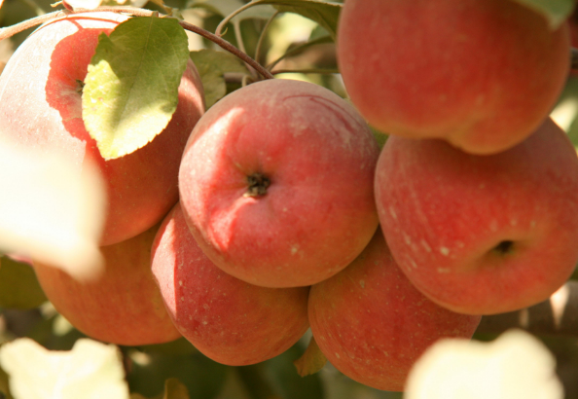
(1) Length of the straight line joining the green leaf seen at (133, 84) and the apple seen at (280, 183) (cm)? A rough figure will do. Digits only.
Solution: 7
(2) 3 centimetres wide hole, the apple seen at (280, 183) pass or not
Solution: No
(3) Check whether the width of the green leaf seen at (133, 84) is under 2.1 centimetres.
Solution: No
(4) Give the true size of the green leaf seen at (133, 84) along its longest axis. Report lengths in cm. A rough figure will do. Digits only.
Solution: 6
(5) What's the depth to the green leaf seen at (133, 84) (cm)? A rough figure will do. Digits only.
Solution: 32
